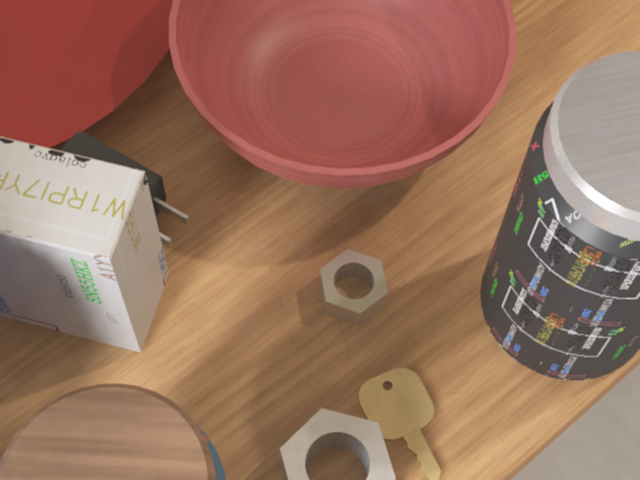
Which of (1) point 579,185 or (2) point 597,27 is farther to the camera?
(2) point 597,27

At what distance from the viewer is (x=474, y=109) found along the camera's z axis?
473mm

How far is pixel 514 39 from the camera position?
0.463 meters

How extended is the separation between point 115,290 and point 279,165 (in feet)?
0.273

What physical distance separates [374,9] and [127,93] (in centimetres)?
12.4

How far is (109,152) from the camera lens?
464 millimetres

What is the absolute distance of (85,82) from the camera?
1.627 feet

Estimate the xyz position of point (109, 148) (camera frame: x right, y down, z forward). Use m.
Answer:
(-0.089, -0.039, 0.466)

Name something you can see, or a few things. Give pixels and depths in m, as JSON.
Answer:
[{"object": "nut", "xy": [358, 269], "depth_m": 0.461}, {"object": "bowl", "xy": [343, 81], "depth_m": 0.509}]

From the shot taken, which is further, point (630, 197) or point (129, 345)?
point (129, 345)

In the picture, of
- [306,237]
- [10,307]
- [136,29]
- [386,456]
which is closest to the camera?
[386,456]

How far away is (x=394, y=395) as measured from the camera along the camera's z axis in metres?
0.441

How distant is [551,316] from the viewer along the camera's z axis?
399mm

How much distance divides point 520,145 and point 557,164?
15.9cm

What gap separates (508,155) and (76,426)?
25.4 centimetres

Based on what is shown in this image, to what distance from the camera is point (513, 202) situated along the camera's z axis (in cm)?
39.0

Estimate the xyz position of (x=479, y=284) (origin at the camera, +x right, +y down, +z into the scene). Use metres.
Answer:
(0.068, 0.019, 0.468)

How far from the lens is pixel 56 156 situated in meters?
0.392
